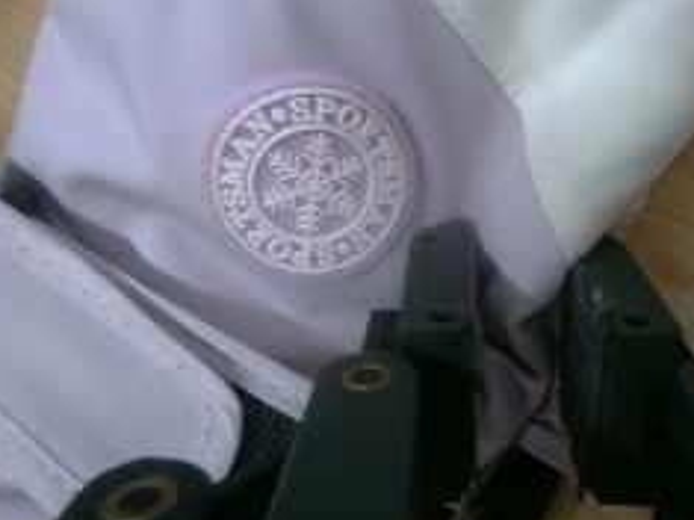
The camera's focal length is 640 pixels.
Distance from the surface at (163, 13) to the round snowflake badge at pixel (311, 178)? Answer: About 3.0 centimetres, straight-line.
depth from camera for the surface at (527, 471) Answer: It's roughly 9.3 centimetres from the lens.
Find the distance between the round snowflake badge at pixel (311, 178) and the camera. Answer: It's roughly 9.3 centimetres from the lens.
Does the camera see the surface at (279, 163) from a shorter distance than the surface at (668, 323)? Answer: no
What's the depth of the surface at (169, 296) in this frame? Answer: Roughly 10.3 centimetres.
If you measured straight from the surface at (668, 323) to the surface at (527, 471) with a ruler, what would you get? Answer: It's about 3.5 centimetres.
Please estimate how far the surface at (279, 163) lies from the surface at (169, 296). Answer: Estimated: 2.8 centimetres.
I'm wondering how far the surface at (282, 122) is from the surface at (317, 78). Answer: It comes to 0.8 centimetres.
